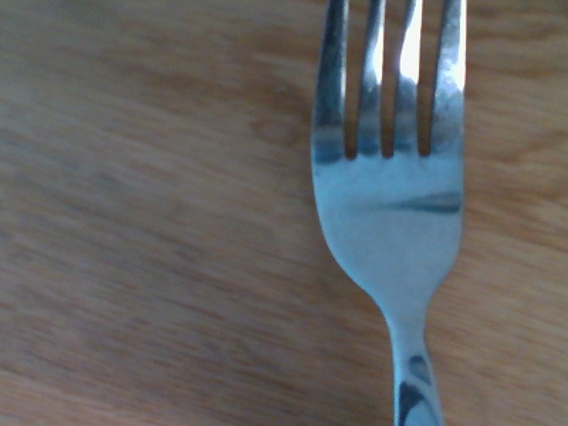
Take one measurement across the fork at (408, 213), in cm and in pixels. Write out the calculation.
Actual size ≈ 2.7 cm
Edge pixels: (319, 212), (462, 214)
Apparent size = √((462 - 319)² + (214 - 212)²) = 143 px
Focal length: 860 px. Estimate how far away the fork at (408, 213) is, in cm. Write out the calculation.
Depth = focal length × actual size / apparent size = 860 × 2.7 / 143 = 16.2 cm
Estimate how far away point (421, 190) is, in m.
0.161
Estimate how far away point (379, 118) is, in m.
0.163
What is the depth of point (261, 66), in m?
0.165
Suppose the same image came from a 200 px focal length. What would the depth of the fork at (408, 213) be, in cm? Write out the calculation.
Depth = focal length × actual size / apparent size = 200 × 2.7 / 143 = 3.8 cm
